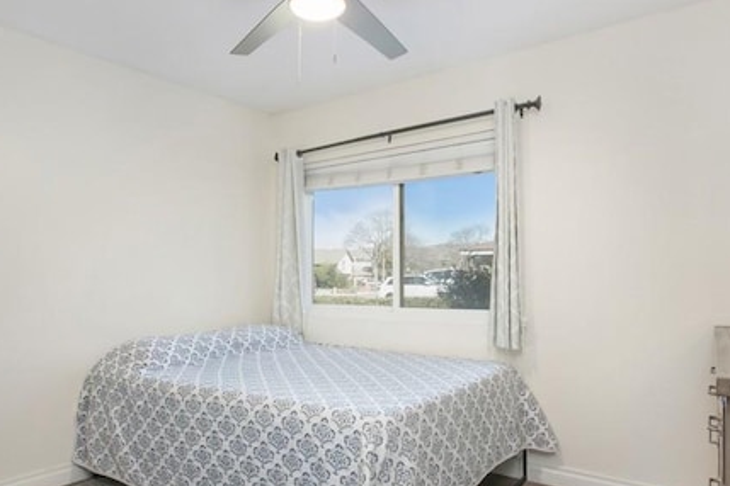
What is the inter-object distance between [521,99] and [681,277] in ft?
4.42

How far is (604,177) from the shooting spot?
285 centimetres

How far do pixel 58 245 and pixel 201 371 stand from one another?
1.17 m

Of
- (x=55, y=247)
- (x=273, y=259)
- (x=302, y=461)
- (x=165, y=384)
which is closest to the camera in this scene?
(x=302, y=461)

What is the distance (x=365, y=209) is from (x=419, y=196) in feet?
1.65

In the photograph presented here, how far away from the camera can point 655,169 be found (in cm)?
270

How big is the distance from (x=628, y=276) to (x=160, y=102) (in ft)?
10.4

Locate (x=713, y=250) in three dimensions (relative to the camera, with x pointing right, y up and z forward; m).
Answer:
(1.71, -0.04, 2.52)

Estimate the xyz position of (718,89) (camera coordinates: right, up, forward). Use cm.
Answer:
(173, 75, 256)

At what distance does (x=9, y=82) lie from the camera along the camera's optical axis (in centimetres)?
280

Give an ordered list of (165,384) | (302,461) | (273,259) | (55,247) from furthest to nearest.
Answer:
(273,259), (55,247), (165,384), (302,461)

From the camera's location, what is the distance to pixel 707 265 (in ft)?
8.33

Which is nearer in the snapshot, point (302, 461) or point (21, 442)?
point (302, 461)

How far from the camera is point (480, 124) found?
129 inches

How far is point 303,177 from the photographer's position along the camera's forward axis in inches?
162

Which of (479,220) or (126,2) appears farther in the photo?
(479,220)

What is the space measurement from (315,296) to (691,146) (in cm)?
275

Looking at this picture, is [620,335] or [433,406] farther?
[620,335]

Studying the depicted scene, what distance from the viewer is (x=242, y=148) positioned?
13.6 ft

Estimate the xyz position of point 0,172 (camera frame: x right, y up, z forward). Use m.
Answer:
(-1.97, 0.38, 2.75)

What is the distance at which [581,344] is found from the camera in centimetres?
287

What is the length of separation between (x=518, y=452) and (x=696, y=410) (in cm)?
91

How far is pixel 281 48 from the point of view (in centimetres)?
309
